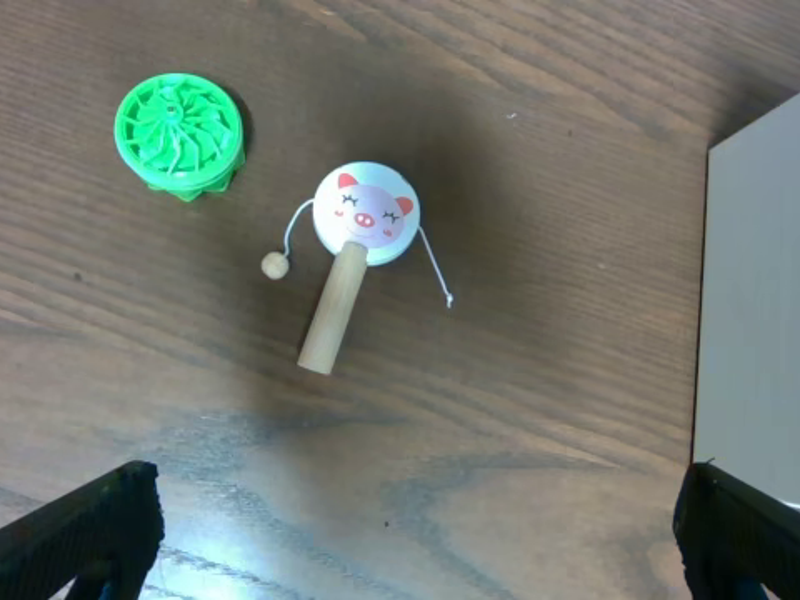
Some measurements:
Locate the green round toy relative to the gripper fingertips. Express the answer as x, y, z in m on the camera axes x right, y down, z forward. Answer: (-0.096, -0.107, 0.130)
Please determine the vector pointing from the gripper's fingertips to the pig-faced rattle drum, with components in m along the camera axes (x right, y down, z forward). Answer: (-0.019, -0.075, 0.156)
